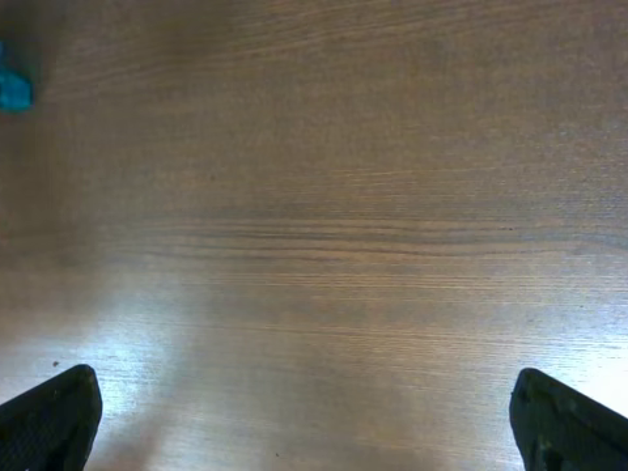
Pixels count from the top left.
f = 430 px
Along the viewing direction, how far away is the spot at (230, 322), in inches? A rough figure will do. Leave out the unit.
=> 16
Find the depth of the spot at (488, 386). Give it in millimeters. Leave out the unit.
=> 355
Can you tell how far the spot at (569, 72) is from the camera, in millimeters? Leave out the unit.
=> 305
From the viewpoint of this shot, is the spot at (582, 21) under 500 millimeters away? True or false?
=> true
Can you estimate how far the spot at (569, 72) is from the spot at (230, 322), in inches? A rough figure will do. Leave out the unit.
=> 14
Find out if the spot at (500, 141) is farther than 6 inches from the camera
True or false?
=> true
